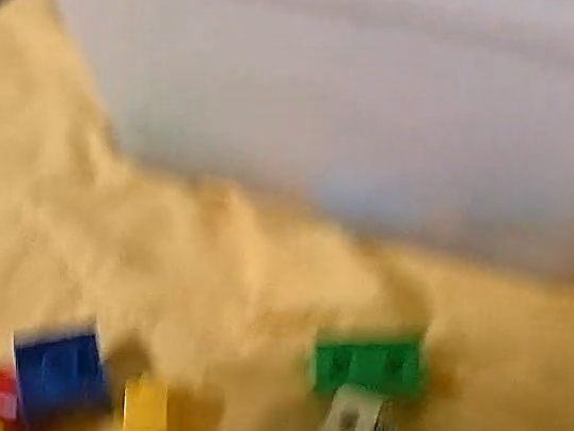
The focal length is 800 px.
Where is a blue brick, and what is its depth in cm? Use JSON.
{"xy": [62, 373], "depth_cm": 25.7}
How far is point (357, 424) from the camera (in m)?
0.24
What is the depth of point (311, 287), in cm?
29.0
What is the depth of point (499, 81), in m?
0.23
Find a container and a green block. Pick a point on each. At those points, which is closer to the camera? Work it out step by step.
Container: pixel (412, 13), depth ≈ 21.6 cm
Green block: pixel (377, 364), depth ≈ 25.6 cm
Comparison: 21.6 < 25.6
Closer: container
